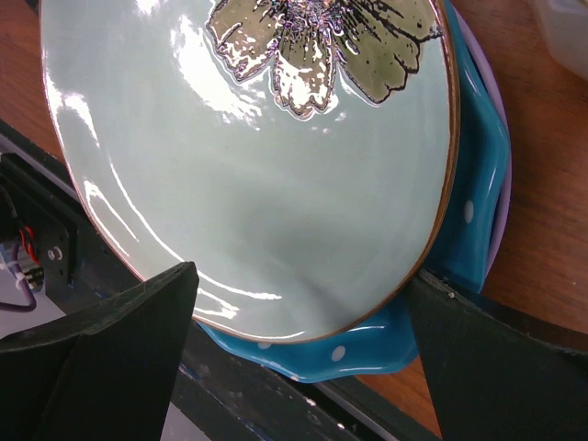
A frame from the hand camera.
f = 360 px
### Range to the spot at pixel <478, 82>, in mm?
around 107 mm

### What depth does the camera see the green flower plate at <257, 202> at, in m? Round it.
around 0.17 m

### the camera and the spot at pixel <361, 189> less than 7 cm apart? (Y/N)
N

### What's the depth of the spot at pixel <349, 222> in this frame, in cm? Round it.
around 14 cm

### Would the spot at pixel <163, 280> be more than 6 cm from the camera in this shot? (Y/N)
Y

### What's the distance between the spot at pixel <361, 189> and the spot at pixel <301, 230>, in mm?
around 36 mm

